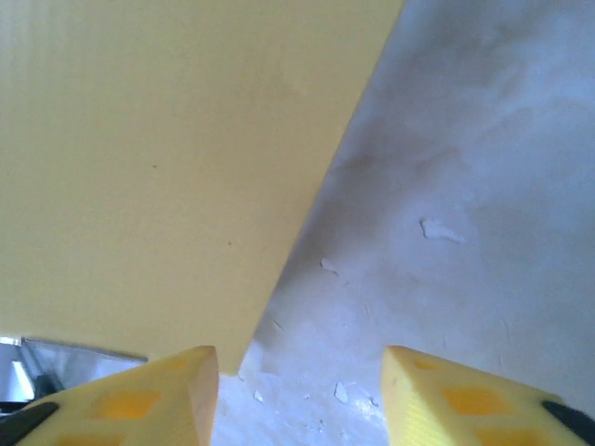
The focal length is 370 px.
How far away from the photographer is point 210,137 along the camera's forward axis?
0.358 ft

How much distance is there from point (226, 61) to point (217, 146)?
2.4 centimetres

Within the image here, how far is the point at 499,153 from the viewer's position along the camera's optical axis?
12.0cm

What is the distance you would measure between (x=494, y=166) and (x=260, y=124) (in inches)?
3.08

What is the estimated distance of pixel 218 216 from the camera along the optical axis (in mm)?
125

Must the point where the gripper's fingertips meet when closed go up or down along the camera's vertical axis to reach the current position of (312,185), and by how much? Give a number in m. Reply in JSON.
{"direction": "up", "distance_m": 0.049}

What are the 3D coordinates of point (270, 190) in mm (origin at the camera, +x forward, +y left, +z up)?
(122, 9, 12)

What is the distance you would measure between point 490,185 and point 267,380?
0.448ft

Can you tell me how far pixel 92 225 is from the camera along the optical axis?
12.0 centimetres

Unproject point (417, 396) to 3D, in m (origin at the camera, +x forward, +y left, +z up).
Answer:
(0.069, -0.023, -0.032)

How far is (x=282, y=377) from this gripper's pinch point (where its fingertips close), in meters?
0.092

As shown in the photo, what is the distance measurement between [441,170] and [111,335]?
14.6 cm

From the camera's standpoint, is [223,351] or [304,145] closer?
[304,145]

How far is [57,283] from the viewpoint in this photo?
5.17 inches

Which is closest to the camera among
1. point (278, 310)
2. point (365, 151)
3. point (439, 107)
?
point (439, 107)

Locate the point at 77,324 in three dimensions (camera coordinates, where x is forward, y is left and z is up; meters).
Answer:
(0.144, 0.087, -0.039)

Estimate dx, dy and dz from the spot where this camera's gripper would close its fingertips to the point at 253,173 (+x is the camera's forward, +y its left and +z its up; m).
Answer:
(0.024, 0.015, 0.053)

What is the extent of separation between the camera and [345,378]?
0.497ft

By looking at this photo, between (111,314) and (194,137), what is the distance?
0.269ft

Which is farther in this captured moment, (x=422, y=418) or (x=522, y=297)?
(x=522, y=297)

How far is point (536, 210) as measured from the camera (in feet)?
0.364

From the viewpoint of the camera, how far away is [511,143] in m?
0.118

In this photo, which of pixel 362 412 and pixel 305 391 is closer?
pixel 362 412

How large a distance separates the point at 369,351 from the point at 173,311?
0.080 metres

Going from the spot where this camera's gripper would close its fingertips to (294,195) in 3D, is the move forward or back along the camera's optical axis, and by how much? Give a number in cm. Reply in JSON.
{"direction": "forward", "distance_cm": 3.1}

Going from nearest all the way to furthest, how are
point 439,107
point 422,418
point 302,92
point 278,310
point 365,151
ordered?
point 422,418, point 302,92, point 439,107, point 365,151, point 278,310

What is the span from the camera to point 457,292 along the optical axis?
0.408ft
